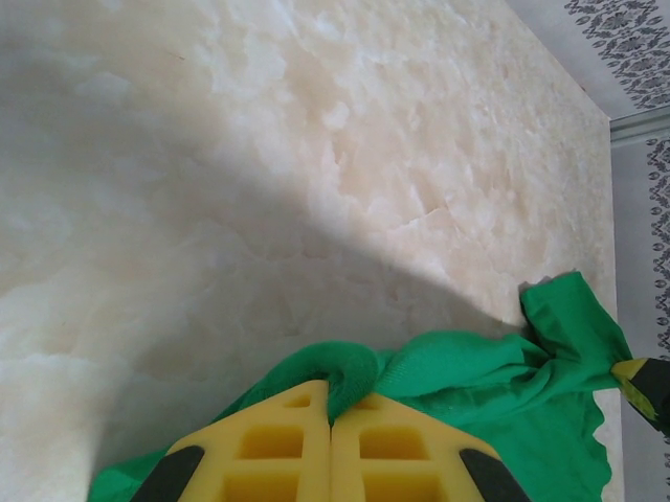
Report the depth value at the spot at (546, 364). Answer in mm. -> 380
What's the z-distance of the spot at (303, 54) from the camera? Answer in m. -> 0.244
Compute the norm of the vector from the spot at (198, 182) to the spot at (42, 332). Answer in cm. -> 8.9
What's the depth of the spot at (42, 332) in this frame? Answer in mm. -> 151
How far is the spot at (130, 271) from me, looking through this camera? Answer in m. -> 0.173
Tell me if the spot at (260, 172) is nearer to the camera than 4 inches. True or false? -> False.
